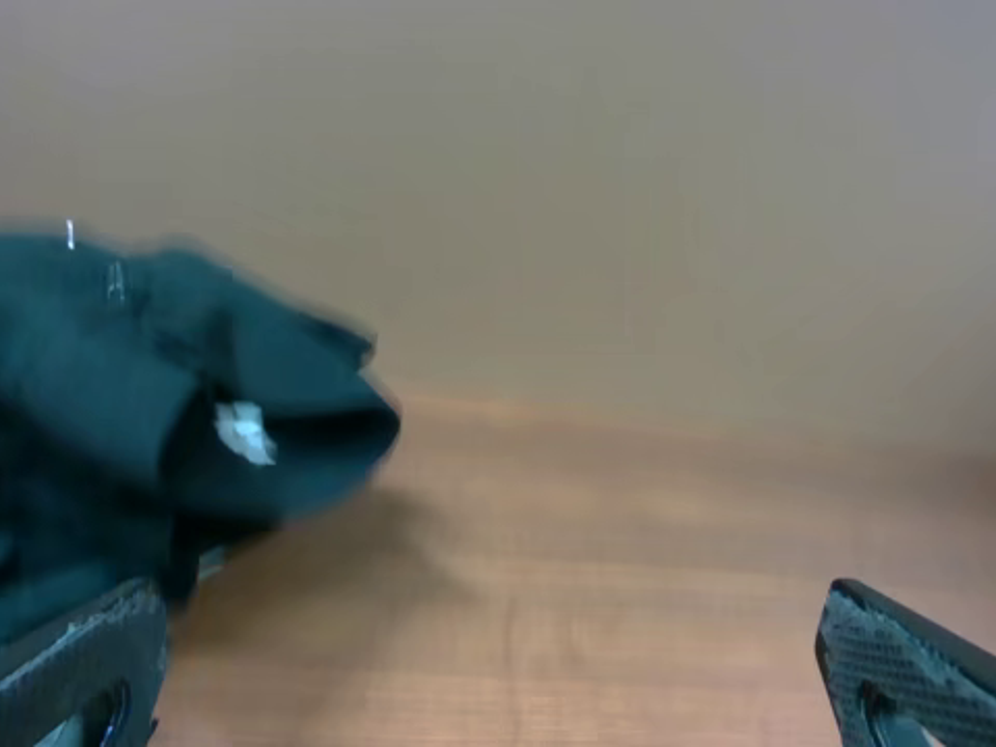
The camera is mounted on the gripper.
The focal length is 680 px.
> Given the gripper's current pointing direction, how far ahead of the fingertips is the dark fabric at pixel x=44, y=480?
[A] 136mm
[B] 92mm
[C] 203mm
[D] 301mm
A
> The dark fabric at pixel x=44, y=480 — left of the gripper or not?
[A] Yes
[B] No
A
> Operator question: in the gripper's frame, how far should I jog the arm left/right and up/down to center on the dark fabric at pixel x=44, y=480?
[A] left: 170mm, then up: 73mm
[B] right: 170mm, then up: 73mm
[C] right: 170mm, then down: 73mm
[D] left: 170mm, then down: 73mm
D
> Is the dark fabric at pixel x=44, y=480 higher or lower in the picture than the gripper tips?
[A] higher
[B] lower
A
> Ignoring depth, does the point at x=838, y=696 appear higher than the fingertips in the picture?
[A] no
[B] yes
A
